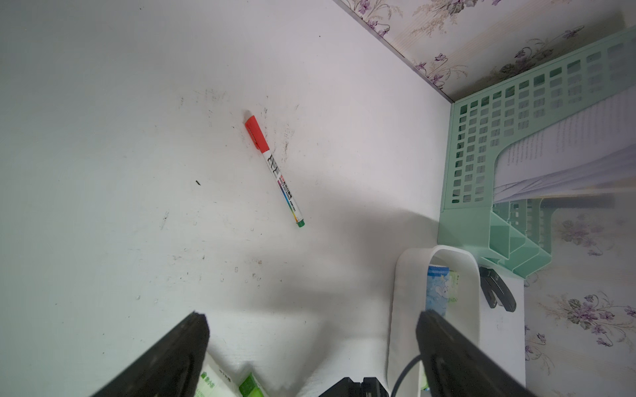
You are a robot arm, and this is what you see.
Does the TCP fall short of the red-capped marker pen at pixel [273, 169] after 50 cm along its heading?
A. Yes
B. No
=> B.
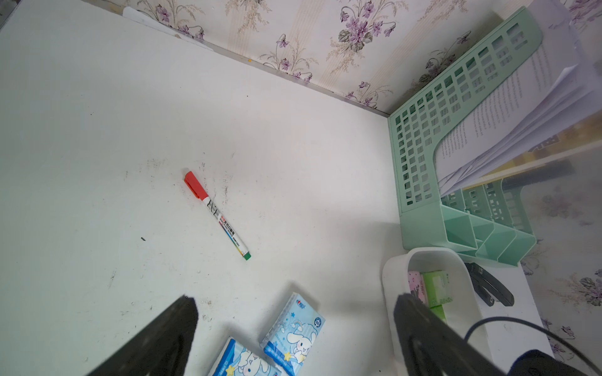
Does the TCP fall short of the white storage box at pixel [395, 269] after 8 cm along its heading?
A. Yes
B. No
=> A.
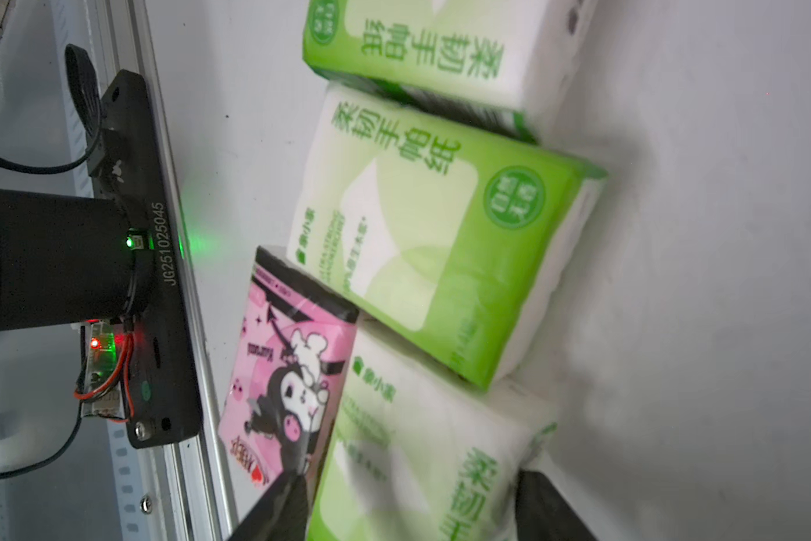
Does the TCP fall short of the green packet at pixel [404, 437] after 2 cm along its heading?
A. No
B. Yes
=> A.
